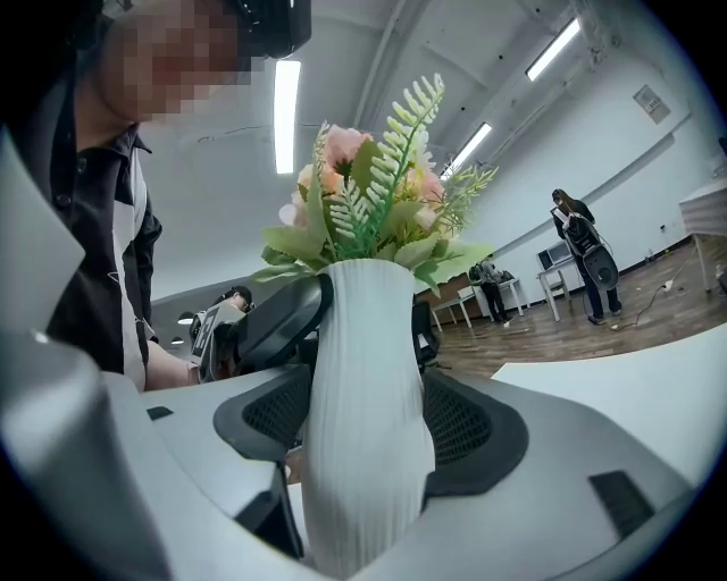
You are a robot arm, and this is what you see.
The depth of the spot at pixel (521, 294) is 10 feet.
Between the spot at pixel (290, 146) and the spot at pixel (444, 139), the one that lies farther from the camera is the spot at pixel (444, 139).
The estimated distance from the spot at pixel (419, 336) to the spot at pixel (507, 342) is 5 feet.
Looking at the spot at pixel (280, 141) and the spot at pixel (507, 342), the camera sits closer to the spot at pixel (280, 141).
From the viewpoint of this photo, the spot at pixel (493, 203) is 10 feet away.
Looking through the camera, the spot at pixel (419, 336) is about 6 feet away.
The 3D distance between the spot at pixel (290, 146) and the spot at pixel (521, 294) comes to 16 feet.
